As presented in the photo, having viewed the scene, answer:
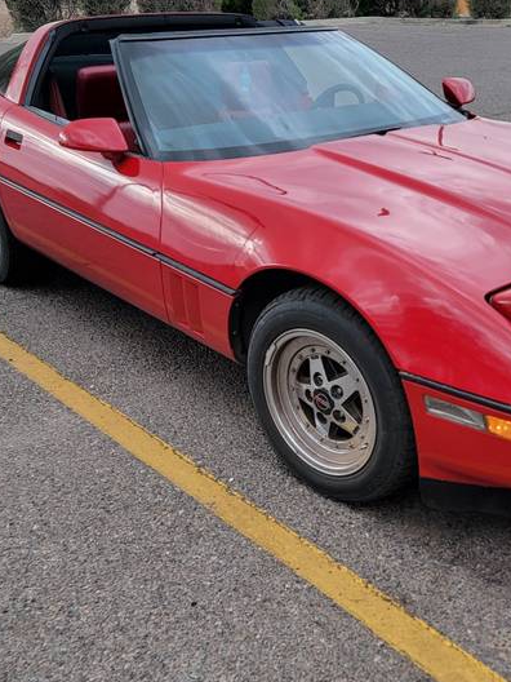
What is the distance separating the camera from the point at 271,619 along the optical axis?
2210 mm

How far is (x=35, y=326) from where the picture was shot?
4191 millimetres

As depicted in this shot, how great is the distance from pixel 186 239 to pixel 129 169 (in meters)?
0.48

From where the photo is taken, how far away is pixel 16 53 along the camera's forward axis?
4416 millimetres

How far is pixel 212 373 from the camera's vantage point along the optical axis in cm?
365

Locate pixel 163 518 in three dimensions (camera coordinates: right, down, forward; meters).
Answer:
(-0.29, 0.56, 2.67)

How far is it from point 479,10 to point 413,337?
29.4 metres

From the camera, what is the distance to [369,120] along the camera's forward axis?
344cm

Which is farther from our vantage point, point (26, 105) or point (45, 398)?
point (26, 105)

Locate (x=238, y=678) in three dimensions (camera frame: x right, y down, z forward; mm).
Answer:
(-44, 819, 2015)

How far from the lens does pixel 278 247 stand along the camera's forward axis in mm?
2595

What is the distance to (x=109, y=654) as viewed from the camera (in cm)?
213

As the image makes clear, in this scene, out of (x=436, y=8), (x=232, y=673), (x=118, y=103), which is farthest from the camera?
(x=436, y=8)

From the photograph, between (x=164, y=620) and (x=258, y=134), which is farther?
(x=258, y=134)

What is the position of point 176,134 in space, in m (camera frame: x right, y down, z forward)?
(-0.29, -0.75, 3.23)

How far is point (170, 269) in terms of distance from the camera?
120 inches

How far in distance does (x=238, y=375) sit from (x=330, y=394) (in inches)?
42.5

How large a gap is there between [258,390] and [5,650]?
3.66 ft

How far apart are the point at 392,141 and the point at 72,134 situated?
1154 mm

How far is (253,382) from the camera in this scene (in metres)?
2.83

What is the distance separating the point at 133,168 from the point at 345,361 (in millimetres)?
1250

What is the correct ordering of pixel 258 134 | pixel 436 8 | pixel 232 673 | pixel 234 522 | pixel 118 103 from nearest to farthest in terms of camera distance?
pixel 232 673
pixel 234 522
pixel 258 134
pixel 118 103
pixel 436 8
